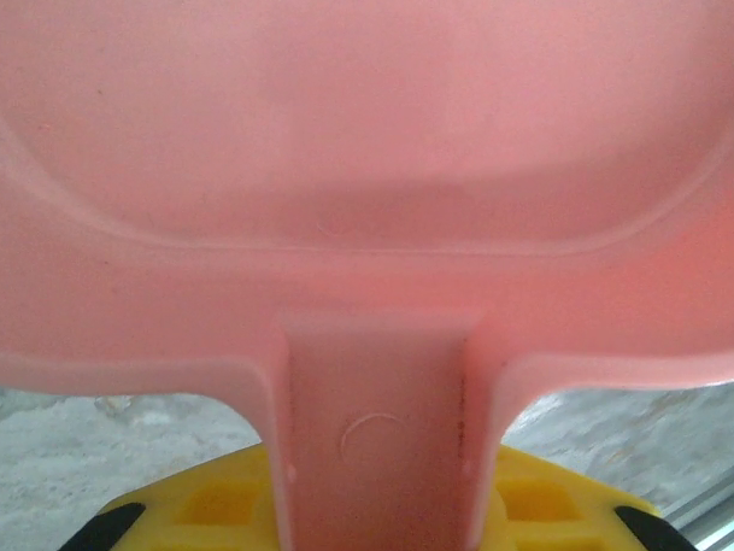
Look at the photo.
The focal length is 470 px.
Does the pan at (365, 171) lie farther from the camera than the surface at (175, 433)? No
